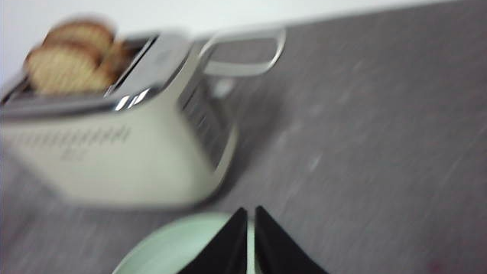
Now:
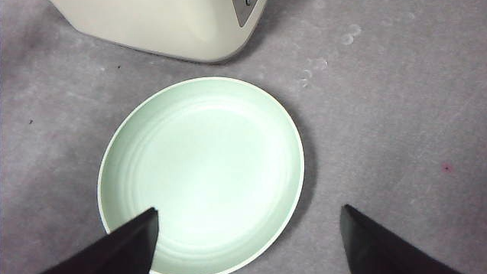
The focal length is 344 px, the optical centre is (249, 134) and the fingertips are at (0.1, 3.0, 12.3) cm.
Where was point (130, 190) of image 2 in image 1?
out of view
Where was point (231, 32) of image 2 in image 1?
[205, 177]
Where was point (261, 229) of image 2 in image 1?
out of view
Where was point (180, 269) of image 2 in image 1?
out of view
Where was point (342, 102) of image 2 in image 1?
[319, 221]
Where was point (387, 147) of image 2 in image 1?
[372, 258]
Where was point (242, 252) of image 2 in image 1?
out of view
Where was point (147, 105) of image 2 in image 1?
[134, 257]
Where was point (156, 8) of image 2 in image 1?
[135, 169]
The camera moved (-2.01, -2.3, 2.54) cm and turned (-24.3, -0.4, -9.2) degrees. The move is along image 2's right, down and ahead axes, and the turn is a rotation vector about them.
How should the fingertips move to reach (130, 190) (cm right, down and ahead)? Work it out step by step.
In image 1: out of view, so can't triangulate
Estimated depth ≈ 34.7 cm
Right of the camera = (x − centre x) × depth ÷ focal length = (130 − 249) × 34.7 ÷ 344 = -12.0 cm
Down from the camera = (y − centre y) × depth ÷ focal length = (190 − 134) × 34.7 ÷ 344 = 5.6 cm
Offset = (right, down, depth) − fingertips = (-12.0, 5.6, 34.7) − (0.1, 3.0, 12.3) = (-12.1, 2.6, 22.4) cm
Is that point where the fingertips would close? no
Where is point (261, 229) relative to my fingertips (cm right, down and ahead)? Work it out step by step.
In image 1: out of view, so can't triangulate
Estimated depth ≈ 30.7 cm
Right of the camera = (x − centre x) × depth ÷ focal length = (261 − 249) × 30.7 ÷ 344 = 1.1 cm
Down from the camera = (y − centre y) × depth ÷ focal length = (229 − 134) × 30.7 ÷ 344 = 8.5 cm
Offset = (right, down, depth) − fingertips = (1.1, 8.5, 30.7) − (0.1, 3.0, 12.3) = (1.0, 5.5, 18.4) cm
Is that point where the fingertips would close? no
